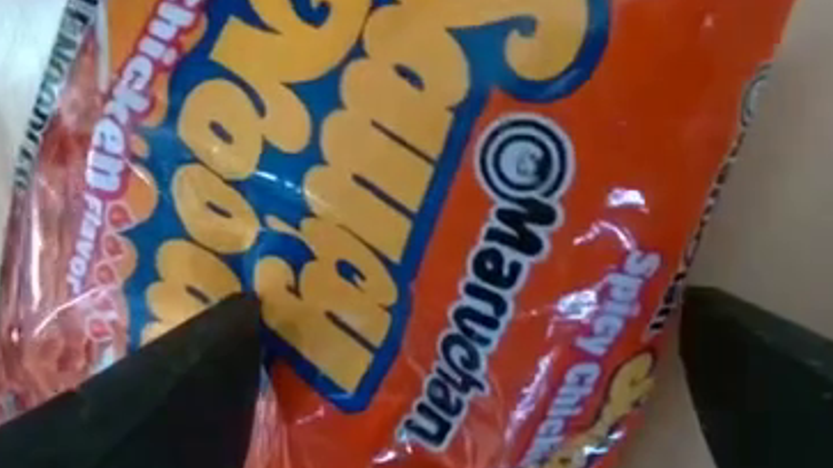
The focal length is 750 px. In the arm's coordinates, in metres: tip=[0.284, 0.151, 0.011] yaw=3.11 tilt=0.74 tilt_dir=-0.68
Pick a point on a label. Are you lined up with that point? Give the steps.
Label: pixel (407, 131)
Spot straight below the gripper: (473, 320)
Gap right in the image ≈ 0.004 m
Gap up in the image ≈ 0.024 m
Image right, in the arm's axes = (cos(yaw), sin(yaw)) = (cos(3.11), sin(3.11)) = (-1.000, 0.032)
Image up, in the arm's axes = (-sin(yaw), cos(yaw)) = (-0.032, -1.000)
Move = gap right × image right + gap up × image up = 0.004 × (-1.000, 0.032) + 0.024 × (-0.032, -1.000) = (-0.005, -0.024) m
Target = tip + move = (0.284, 0.151) + (-0.005, -0.024) = (0.279, 0.127) m
Distance to move = √((-0.005)² + (-0.024)²) = 0.025 m
Lined up (within 0.02 m)? 0.025 ≥ 0.02, so no
